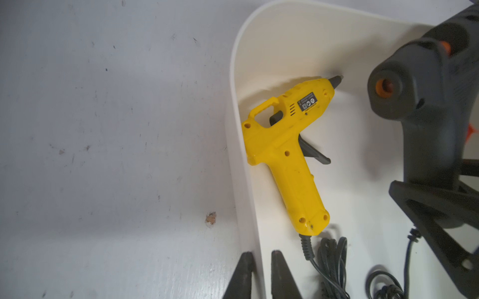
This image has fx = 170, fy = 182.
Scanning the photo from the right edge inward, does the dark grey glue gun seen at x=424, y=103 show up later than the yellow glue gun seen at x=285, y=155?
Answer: No.
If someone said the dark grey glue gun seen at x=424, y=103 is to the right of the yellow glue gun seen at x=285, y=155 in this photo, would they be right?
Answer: Yes.
